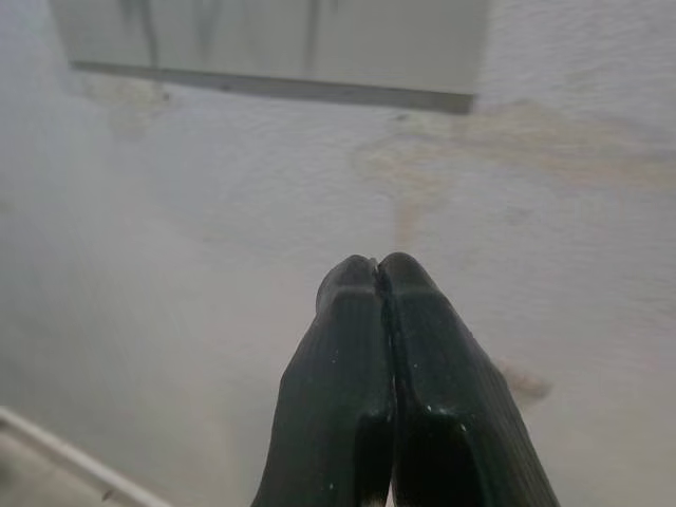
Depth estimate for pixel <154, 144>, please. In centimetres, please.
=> 31.9 cm
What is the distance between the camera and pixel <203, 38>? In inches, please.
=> 9.8 in
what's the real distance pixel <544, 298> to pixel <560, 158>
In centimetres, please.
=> 8.3 cm
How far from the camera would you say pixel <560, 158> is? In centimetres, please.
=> 19.9 cm
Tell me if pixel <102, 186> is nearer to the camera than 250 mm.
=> No
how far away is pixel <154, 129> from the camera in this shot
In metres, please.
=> 0.311 m
